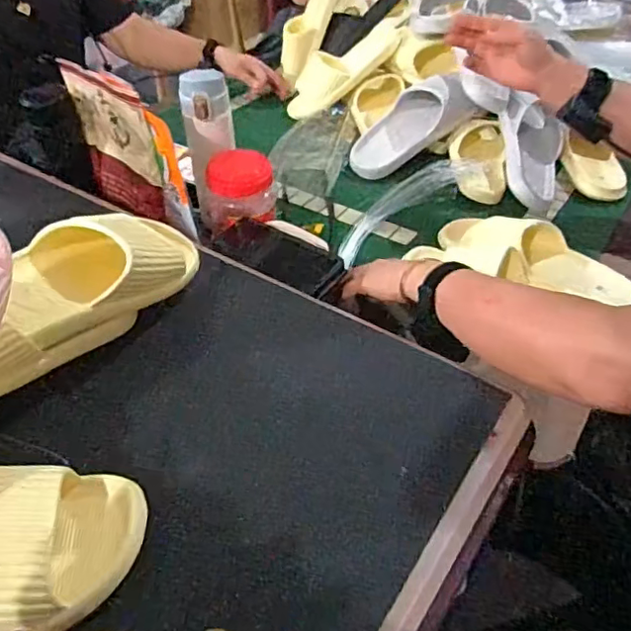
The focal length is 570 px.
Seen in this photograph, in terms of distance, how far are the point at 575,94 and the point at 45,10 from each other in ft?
3.411

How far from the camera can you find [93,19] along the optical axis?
125.6cm

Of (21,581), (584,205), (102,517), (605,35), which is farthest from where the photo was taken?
(605,35)

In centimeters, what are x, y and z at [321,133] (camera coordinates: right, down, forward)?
(1.1, -32.8, 103.1)

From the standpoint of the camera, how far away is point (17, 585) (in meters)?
0.332

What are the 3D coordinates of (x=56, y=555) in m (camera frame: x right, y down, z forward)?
(-0.170, 0.158, 0.373)

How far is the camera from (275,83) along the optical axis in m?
1.216

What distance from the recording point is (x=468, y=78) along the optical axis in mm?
912

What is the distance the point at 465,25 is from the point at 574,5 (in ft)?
2.671

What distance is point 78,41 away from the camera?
1251 mm

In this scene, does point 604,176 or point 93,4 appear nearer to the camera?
point 604,176

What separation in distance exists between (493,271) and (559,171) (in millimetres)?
391

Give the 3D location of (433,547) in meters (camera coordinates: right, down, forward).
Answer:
(0.081, 0.159, 0.394)

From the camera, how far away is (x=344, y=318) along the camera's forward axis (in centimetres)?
59.0

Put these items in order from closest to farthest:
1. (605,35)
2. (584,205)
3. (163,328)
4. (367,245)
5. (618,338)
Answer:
(618,338), (163,328), (367,245), (584,205), (605,35)

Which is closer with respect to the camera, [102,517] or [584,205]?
[102,517]

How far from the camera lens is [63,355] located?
1.587 ft

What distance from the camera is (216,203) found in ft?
2.672

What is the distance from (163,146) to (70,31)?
78.7 cm

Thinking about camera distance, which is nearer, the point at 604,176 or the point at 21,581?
the point at 21,581

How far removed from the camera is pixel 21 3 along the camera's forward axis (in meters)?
1.124

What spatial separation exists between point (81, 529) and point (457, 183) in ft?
2.474

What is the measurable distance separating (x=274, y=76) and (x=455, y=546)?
1065 millimetres
